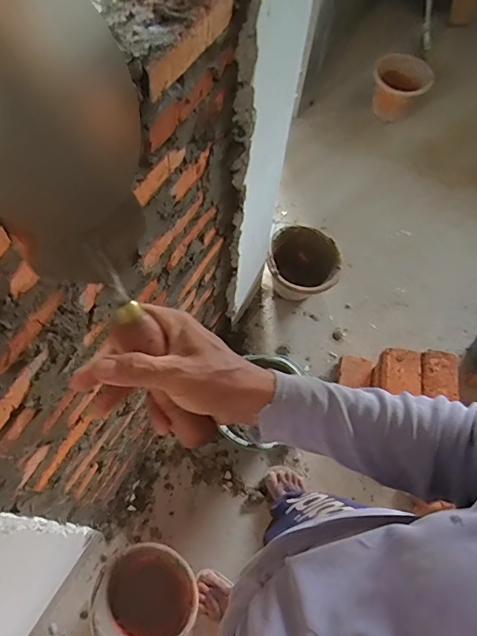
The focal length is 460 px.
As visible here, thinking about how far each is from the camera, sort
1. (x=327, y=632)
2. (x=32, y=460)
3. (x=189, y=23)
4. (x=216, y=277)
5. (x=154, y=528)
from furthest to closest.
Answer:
1. (x=154, y=528)
2. (x=216, y=277)
3. (x=32, y=460)
4. (x=189, y=23)
5. (x=327, y=632)

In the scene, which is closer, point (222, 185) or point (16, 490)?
point (16, 490)

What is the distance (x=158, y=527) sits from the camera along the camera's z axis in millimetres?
1258

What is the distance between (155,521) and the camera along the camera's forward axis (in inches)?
49.73

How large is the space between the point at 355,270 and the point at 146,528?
1.076 m

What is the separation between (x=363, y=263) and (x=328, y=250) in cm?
22.3

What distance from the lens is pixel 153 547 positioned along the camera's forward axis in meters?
1.095

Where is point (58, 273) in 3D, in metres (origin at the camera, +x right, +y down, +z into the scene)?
(-0.137, -0.034, 0.349)

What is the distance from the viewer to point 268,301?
155.7 centimetres

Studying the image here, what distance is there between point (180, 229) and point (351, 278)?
961 millimetres

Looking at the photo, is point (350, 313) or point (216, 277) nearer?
point (216, 277)

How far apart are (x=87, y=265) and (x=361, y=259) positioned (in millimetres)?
1403

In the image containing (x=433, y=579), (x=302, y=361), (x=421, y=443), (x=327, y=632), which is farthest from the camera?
(x=302, y=361)

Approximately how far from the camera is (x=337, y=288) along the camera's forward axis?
1.594 metres

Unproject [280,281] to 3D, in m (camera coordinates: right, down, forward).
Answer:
(0.132, -0.113, 1.431)

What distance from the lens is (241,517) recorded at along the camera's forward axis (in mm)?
1283

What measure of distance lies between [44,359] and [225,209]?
1.633ft

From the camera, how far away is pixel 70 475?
897mm

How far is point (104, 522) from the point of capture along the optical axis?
123.9 cm

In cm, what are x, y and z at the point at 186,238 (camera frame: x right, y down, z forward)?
(-9.6, -14.8, 85.4)

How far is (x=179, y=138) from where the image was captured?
0.644 metres

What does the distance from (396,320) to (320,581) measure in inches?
54.43

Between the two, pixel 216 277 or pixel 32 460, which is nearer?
pixel 32 460
